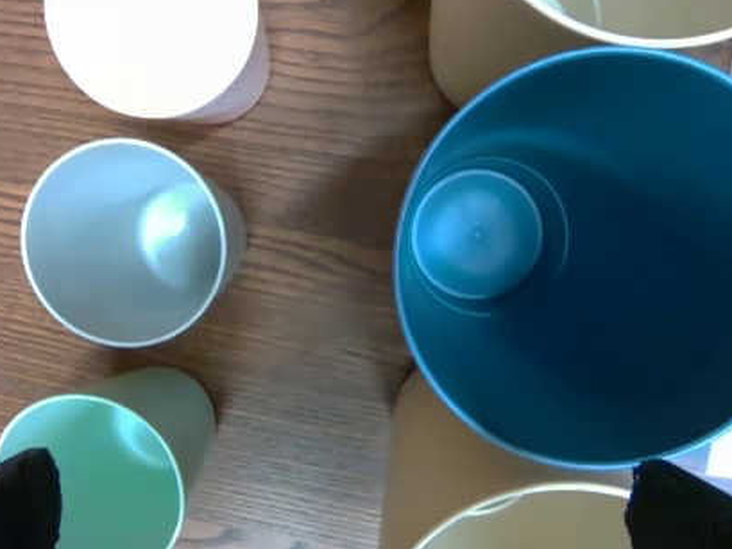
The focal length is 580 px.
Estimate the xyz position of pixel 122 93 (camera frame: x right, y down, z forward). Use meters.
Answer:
(-0.087, -0.064, 0.204)

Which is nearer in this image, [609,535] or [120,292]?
[609,535]

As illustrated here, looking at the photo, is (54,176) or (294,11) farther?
(294,11)

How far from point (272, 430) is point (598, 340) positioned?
17.5 cm

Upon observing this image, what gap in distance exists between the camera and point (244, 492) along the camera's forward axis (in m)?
0.305

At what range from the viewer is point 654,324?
175 millimetres

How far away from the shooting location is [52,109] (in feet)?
0.944

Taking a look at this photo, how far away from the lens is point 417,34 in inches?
11.00

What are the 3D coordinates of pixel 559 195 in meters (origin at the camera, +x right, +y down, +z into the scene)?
(0.084, -0.034, 0.256)

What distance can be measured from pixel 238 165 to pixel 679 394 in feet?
0.715

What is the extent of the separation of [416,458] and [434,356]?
5.4cm

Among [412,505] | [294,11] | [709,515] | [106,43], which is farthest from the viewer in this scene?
[294,11]

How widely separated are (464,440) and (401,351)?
13.1 centimetres

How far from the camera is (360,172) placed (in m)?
0.287

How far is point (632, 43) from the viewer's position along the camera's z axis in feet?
0.394

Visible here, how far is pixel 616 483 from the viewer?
130 mm

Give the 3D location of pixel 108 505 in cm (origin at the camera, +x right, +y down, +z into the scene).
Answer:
(-11.8, 10.6, 26.1)

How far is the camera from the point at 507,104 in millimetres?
148

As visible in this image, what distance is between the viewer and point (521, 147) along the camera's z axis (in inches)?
9.19

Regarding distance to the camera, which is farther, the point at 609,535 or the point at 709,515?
the point at 609,535

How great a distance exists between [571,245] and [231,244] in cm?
14.5

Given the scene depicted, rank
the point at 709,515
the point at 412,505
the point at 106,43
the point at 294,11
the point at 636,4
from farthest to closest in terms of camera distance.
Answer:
the point at 294,11, the point at 636,4, the point at 106,43, the point at 412,505, the point at 709,515

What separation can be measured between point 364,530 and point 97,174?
219 mm
